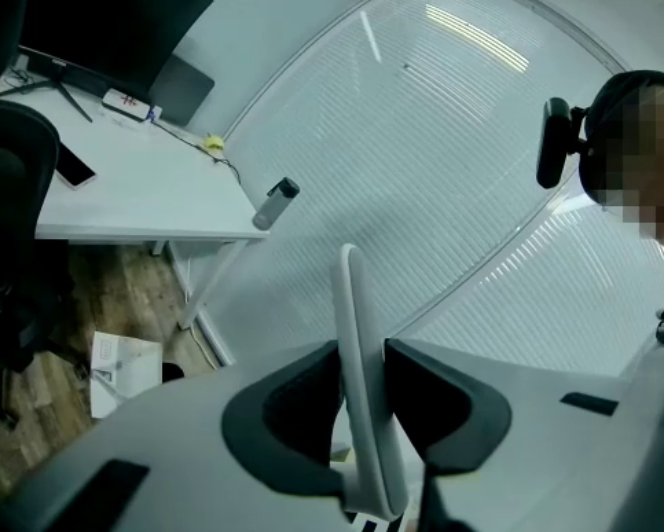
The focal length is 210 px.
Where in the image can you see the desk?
[138, 183]

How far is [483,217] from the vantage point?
50.9 cm

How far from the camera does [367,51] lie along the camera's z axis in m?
0.572

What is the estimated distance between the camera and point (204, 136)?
809 millimetres

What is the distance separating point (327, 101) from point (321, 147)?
8.13 inches

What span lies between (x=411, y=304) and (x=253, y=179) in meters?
0.809

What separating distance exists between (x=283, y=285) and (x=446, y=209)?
0.652 m

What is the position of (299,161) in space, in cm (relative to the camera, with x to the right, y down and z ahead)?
(-13.8, -39.9, 74.6)

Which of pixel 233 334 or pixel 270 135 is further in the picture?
pixel 233 334

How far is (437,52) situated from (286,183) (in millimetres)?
756

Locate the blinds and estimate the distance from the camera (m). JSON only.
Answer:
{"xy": [454, 134], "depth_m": 0.504}

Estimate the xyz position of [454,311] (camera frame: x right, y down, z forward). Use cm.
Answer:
(37.7, 15.3, 57.9)

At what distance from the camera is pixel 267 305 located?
0.884m

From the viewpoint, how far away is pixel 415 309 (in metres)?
0.631

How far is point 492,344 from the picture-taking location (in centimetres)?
53.4

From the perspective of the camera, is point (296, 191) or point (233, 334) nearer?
point (296, 191)

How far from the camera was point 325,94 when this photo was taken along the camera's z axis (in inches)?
26.41

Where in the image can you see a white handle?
[352,297]

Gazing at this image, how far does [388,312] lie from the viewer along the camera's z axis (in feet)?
2.203

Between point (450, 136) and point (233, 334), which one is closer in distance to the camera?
point (450, 136)
